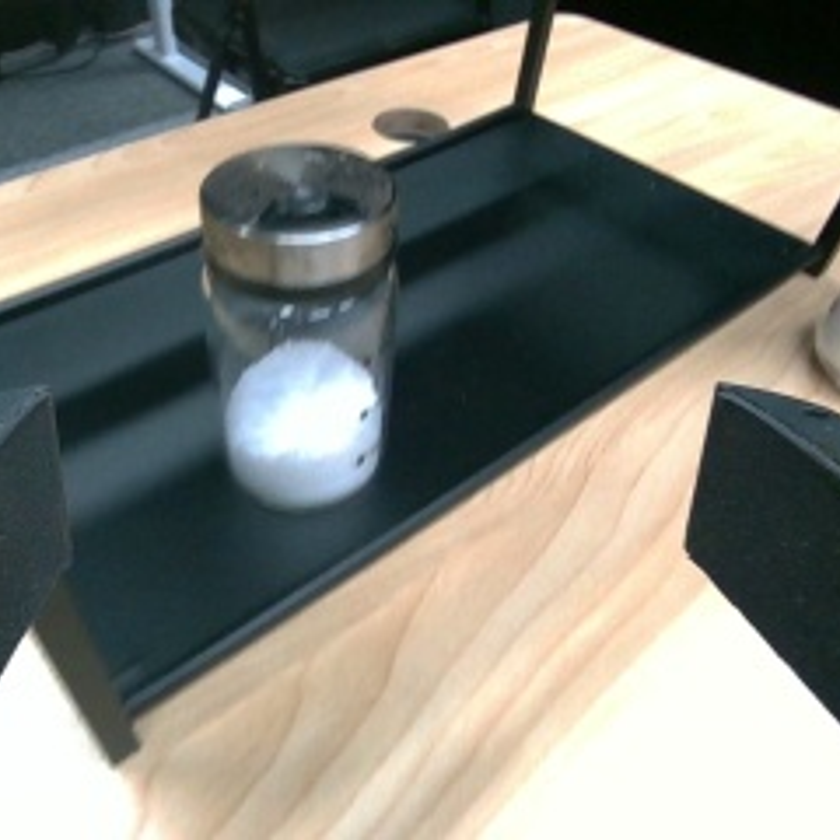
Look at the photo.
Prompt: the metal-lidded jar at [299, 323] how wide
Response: 5.5cm

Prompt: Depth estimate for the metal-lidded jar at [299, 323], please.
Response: 21.4cm

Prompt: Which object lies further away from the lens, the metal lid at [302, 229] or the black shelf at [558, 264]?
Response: The black shelf

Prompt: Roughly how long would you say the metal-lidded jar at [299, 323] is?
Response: 11.7cm

